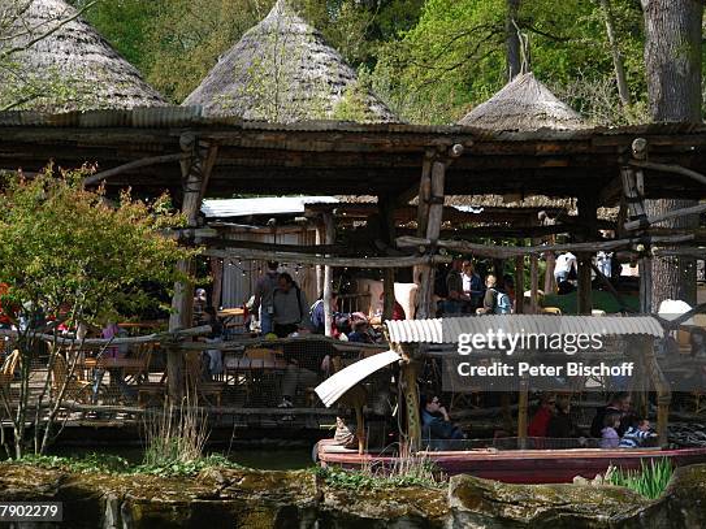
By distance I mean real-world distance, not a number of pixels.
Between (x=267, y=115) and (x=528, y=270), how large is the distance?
9230mm

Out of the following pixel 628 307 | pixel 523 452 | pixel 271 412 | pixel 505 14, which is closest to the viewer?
pixel 523 452

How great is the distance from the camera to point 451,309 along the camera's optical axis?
63.1 feet

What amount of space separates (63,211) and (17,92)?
880 cm

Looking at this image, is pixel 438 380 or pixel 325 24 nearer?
pixel 438 380

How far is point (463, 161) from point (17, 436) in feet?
25.1

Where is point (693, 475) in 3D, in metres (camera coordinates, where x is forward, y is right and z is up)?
(9.86, 2.61, -1.61)

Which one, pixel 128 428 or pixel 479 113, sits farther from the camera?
pixel 479 113

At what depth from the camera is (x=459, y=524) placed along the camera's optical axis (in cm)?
986

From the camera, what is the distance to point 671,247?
56.1ft

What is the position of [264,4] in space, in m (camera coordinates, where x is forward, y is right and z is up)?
(37.26, -2.54, 7.48)

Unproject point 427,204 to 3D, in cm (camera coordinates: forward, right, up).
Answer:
(1696, 97, 78)

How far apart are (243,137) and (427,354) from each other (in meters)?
3.71

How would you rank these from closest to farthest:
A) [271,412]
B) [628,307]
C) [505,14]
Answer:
[271,412], [628,307], [505,14]

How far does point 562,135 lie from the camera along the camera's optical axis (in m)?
16.0

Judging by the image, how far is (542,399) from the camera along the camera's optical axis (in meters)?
15.2

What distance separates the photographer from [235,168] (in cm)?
1790

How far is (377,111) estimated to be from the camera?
24.5m

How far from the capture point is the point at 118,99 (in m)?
23.9

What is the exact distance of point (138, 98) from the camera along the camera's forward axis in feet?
79.5

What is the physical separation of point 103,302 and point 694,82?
1297 centimetres

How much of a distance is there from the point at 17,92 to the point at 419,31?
1781cm

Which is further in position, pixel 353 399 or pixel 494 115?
pixel 494 115
